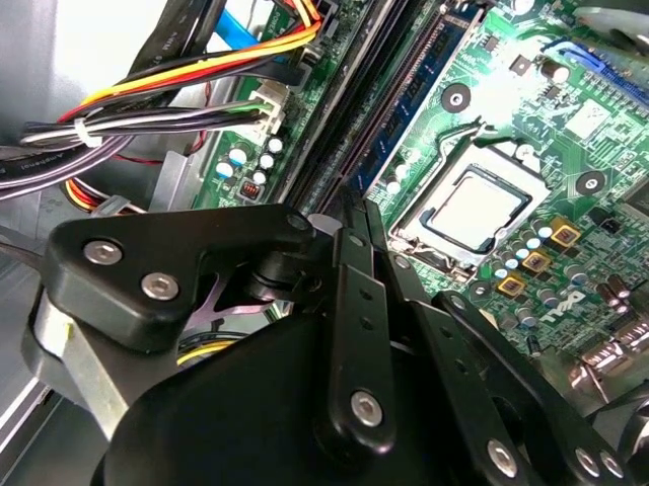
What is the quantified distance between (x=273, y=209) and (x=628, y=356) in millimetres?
231

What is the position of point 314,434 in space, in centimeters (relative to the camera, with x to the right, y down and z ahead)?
(-0.1, 3.2, 6.5)

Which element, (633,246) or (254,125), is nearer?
(254,125)

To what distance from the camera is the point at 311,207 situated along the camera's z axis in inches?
7.65

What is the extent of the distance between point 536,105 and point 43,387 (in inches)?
9.45

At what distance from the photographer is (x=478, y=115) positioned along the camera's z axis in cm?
16.7

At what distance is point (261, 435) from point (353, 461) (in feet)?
0.05

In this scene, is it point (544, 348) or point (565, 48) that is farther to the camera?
point (544, 348)

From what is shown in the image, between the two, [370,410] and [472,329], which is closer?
[370,410]

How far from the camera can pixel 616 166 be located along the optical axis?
175 mm

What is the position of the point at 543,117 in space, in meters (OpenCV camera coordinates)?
(0.091, -0.051, 0.165)

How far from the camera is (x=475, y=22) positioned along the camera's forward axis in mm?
142

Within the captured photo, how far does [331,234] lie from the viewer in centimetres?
13.6

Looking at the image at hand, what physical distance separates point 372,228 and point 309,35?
6.8 centimetres

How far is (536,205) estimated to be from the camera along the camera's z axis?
0.18 m

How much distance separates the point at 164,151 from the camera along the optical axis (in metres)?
0.20

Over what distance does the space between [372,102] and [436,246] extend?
78 mm

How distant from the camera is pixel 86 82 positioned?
19.0 cm

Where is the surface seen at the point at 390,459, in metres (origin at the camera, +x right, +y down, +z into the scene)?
(0.011, 0.037, 0.067)

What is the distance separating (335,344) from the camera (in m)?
0.08

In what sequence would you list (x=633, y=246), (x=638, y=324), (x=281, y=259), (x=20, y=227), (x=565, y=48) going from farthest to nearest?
1. (x=638, y=324)
2. (x=633, y=246)
3. (x=20, y=227)
4. (x=565, y=48)
5. (x=281, y=259)

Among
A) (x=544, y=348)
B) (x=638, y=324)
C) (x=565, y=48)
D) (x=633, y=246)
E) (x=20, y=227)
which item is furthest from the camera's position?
(x=544, y=348)

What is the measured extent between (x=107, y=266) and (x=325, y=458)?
0.05 meters
